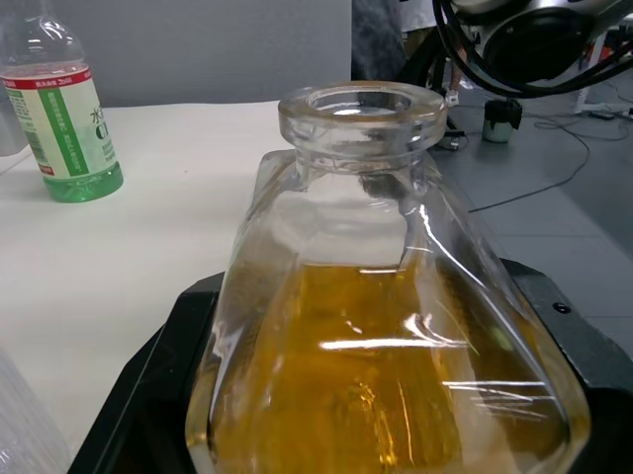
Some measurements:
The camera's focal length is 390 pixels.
Estimate the camera's range to the point at column 476, row 61.
The point at column 476, row 61 sits about 285 millimeters away.
So how much further back is the point at column 91, row 197 than the point at column 481, row 20, then?
The point at column 91, row 197 sits 59 millimeters further back.
Quick one: the point at column 191, row 303 or the point at column 31, row 451, which is farther out from the camera?
The farther one is the point at column 31, row 451.
Taking depth into account, what's the distance between the point at column 91, row 197 and the point at column 191, row 303?
Looks like 317 millimeters.
How far away does the point at column 80, row 134 sit from the point where this was shot?
About 312 millimeters.
What's the depth of the point at column 138, row 381 in this frame?
I'd say 61 millimeters.
